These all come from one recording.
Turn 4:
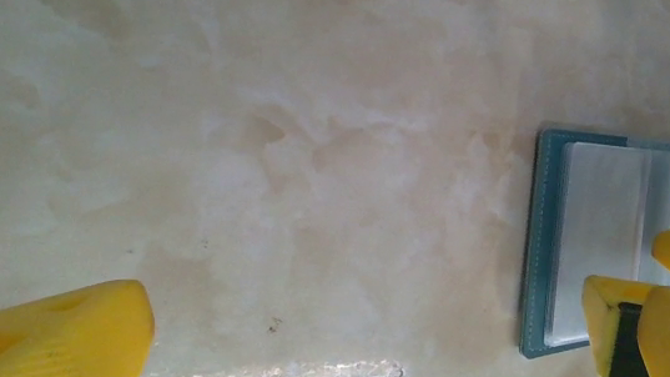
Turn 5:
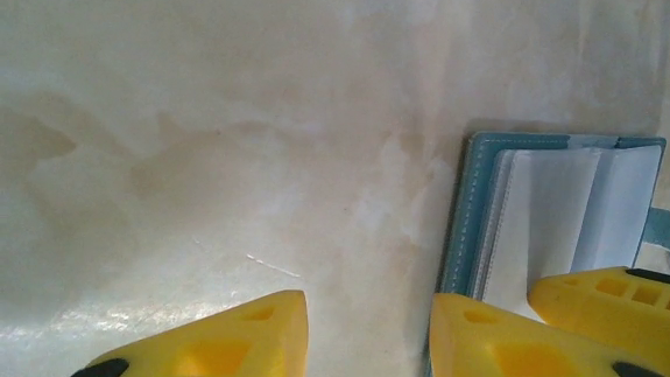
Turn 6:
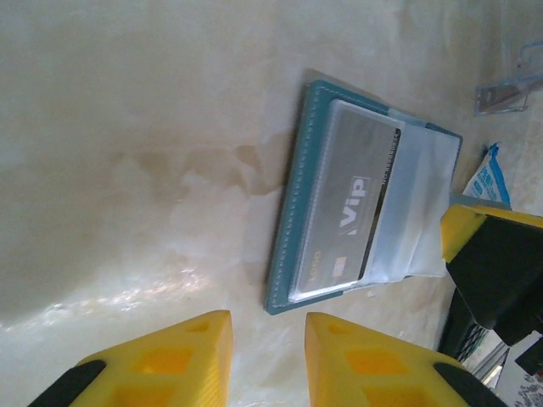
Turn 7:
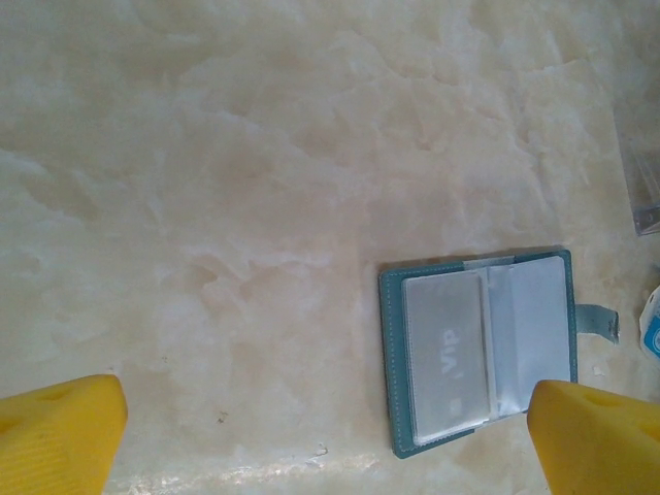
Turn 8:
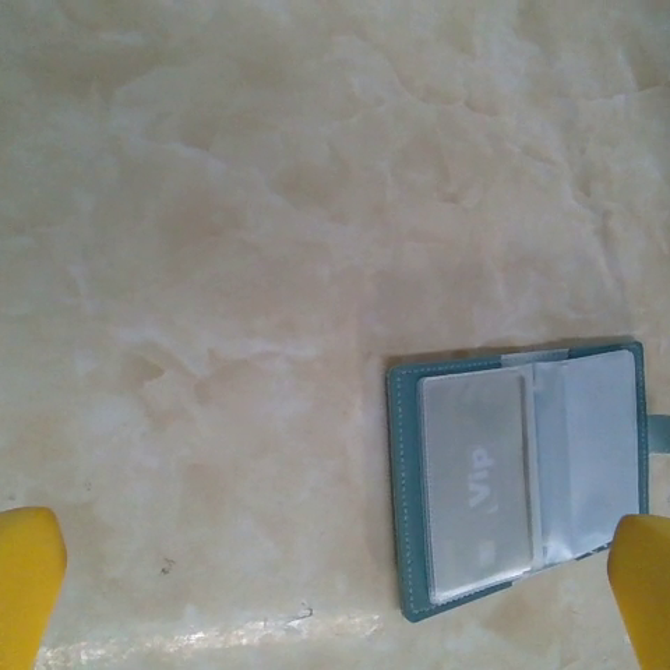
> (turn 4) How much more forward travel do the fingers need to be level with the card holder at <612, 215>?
12.6 cm
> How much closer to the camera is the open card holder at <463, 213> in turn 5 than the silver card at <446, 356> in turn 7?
7.3 cm
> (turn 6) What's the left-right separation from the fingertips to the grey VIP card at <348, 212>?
3.9 cm right
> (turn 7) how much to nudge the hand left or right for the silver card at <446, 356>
6.9 cm right
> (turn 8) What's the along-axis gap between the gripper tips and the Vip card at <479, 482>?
11.5 cm
